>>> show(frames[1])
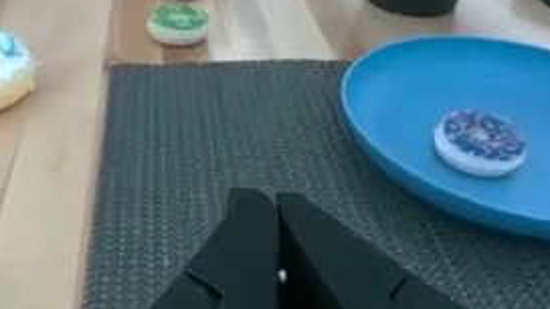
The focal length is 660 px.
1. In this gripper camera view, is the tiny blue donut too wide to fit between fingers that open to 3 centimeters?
yes
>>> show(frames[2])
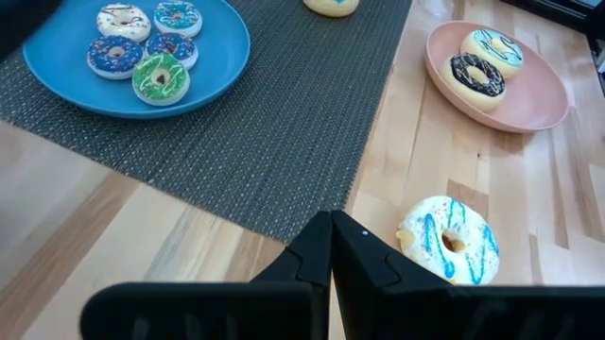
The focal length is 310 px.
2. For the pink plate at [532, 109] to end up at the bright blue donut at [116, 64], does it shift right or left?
left
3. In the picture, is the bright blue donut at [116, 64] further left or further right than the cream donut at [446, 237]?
left
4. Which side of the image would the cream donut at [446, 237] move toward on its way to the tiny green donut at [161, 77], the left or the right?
left
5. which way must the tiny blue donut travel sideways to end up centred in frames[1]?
left
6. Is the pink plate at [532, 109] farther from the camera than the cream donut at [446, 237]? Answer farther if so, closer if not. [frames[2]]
farther
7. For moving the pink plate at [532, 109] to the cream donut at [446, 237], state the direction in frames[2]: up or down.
down
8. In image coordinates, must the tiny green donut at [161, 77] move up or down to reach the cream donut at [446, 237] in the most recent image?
down
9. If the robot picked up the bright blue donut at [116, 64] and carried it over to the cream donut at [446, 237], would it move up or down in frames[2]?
down
